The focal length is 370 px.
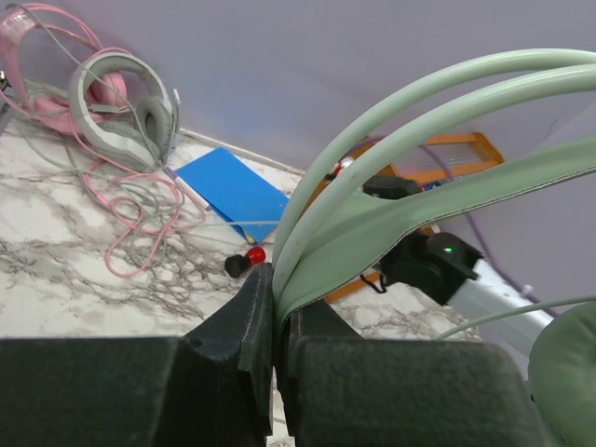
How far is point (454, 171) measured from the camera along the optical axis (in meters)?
0.731

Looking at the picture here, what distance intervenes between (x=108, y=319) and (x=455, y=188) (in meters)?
0.559

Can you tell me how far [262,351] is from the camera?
0.245ft

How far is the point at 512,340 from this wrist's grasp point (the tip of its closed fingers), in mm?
383

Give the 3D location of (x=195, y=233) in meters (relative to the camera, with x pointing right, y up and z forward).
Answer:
(-0.201, -0.010, 0.691)

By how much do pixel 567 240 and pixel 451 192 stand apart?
976 mm

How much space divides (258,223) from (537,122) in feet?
2.464

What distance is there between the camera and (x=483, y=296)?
41.2 cm

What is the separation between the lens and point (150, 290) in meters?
0.586

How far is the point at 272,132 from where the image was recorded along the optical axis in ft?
2.828

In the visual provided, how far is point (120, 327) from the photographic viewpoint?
1.748 feet

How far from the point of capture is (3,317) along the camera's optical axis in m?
0.469

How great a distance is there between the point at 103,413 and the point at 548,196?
3.668 ft

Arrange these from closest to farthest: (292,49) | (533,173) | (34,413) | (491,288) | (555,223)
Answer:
(34,413) → (533,173) → (491,288) → (292,49) → (555,223)

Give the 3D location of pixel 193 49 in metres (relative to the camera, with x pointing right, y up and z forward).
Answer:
(-0.205, 0.338, 0.687)

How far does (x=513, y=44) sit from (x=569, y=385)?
0.765 metres

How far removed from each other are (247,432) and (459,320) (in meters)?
1.002

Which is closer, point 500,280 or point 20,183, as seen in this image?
point 500,280

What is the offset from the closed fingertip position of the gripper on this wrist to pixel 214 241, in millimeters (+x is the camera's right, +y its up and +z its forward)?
(-160, -7, 553)

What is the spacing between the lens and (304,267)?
4.17 inches

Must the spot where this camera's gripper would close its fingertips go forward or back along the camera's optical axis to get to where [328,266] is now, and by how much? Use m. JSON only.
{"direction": "back", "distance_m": 0.046}

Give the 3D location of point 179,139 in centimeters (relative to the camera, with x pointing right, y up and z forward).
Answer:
(-27.0, 19.7, 80.7)

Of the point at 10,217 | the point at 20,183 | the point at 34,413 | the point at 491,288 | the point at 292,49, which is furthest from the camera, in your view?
the point at 292,49

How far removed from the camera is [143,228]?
64.1 cm

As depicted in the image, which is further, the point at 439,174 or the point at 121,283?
the point at 439,174

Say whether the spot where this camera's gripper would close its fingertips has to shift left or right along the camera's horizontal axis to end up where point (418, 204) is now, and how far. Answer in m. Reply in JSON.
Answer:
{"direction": "right", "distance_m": 0.039}

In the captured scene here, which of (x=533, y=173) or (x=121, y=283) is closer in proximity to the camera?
(x=533, y=173)
